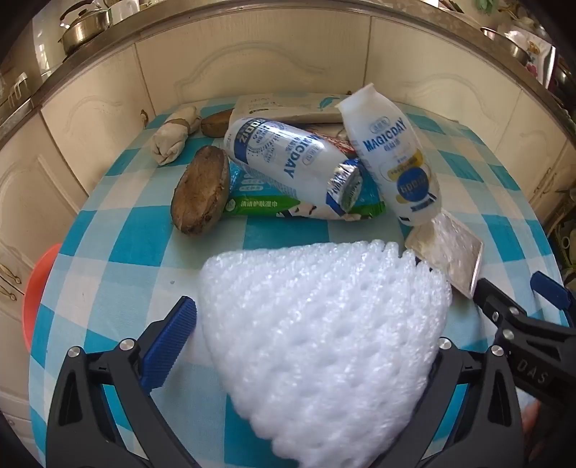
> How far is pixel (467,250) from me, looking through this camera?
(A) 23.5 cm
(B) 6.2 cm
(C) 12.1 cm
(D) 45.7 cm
(C)
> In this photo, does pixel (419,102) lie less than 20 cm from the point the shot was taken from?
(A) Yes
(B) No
(B)
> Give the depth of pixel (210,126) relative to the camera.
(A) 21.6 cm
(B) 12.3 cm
(A)
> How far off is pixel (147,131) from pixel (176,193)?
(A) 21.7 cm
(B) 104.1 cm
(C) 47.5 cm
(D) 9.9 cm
(A)
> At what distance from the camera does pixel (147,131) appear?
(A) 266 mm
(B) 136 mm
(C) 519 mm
(A)
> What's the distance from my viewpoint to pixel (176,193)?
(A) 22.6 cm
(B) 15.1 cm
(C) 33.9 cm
(B)
